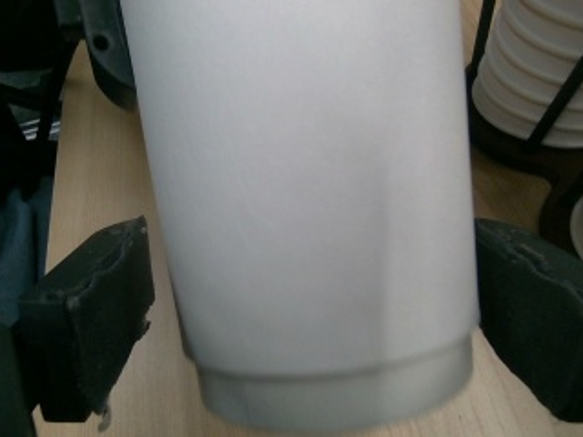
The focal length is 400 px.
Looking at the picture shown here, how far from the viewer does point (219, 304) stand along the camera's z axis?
7.9cm

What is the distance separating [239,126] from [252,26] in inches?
0.67

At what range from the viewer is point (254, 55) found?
70 millimetres

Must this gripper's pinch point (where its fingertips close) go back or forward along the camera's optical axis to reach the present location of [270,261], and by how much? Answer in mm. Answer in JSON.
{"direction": "back", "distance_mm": 38}

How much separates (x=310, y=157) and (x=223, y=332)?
40 mm

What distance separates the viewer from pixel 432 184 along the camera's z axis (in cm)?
6.7

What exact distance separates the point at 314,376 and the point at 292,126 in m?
0.048

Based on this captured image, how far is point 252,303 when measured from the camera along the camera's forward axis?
0.252ft

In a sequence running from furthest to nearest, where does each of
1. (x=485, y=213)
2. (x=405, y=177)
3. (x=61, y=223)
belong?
(x=61, y=223), (x=485, y=213), (x=405, y=177)

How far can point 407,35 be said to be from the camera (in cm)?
6.2

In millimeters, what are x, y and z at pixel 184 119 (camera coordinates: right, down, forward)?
(-21, -19, 75)

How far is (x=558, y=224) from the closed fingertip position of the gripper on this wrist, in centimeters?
16.1

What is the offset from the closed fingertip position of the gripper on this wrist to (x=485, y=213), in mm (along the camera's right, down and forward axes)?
(104, -9, 112)

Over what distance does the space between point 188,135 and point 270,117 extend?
17 millimetres

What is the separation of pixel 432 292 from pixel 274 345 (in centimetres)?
3.2

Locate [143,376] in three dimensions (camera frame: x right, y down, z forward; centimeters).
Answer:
(-7.6, 8.1, 19.9)

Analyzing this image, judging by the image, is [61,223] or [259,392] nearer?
[259,392]

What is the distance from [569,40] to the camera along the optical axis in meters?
0.178

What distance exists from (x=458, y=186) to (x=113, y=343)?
0.229 ft

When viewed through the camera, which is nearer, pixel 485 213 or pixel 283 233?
pixel 283 233

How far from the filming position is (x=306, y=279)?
75mm

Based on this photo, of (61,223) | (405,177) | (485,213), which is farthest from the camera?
(61,223)

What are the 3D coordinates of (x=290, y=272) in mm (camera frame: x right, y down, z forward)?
(0, 10, 75)

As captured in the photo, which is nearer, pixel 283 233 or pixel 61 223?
pixel 283 233

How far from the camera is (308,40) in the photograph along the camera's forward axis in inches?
2.30

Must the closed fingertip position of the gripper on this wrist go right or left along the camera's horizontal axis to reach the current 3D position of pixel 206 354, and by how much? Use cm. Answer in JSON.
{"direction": "left", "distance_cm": 2.2}

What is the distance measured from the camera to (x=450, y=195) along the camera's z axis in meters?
0.069
